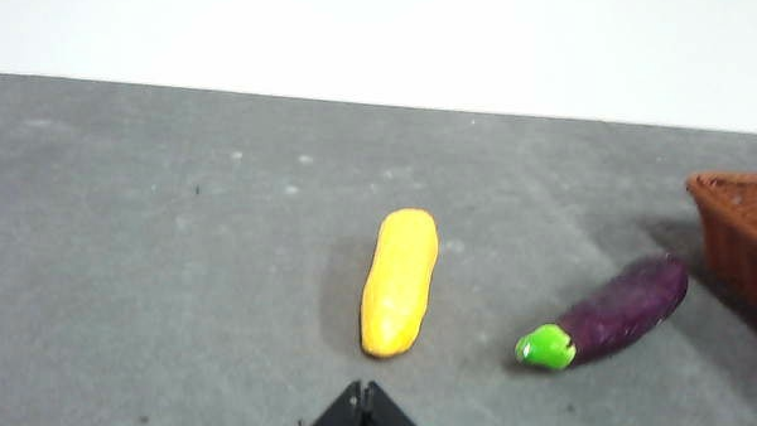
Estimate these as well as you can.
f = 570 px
<question>If you extend the line from the purple eggplant near (611, 313) through the yellow corn cob near (399, 281) beyond the yellow corn cob near (399, 281), does it keep heading left or right horizontally?</question>
<answer>left</answer>
<question>In pixel coordinates, is x of the purple eggplant near (611, 313) minus x of the yellow corn cob near (399, 281) negative or positive?</question>
<answer>positive</answer>
